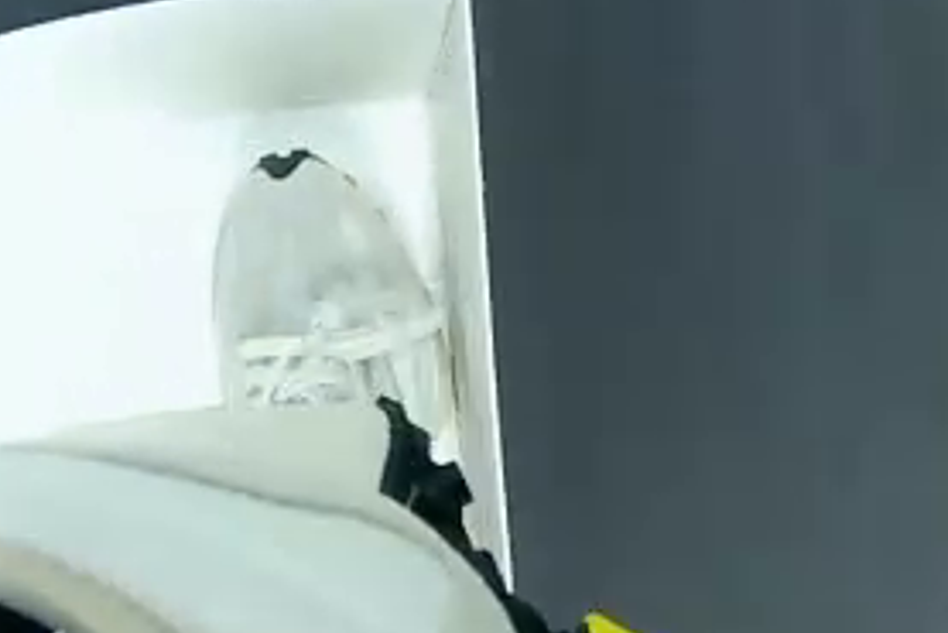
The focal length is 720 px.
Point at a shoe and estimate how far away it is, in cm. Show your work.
Location: (323, 299)
Endpoints: (217, 270), (437, 304)
Size in the image = √((437 - 217)² + (304 - 270)²) = 223 px
True size ≈ 9.8 cm
Distance from the camera = focal length · true size / size in the image = 720 · 9.8 / 223 = 31.6 cm
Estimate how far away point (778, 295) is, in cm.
40.1
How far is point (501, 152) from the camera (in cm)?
36.8
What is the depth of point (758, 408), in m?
0.405
